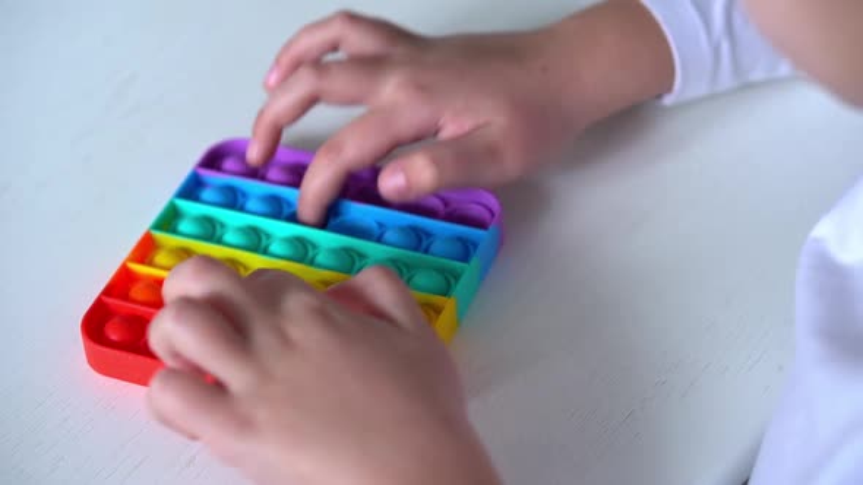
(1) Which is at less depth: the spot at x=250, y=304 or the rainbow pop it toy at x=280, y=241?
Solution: The spot at x=250, y=304.
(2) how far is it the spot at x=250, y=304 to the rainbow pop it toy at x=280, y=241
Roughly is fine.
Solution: 79 mm.
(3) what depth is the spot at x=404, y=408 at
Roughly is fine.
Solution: 454 mm.
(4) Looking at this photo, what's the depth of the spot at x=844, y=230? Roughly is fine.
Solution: 510 mm.
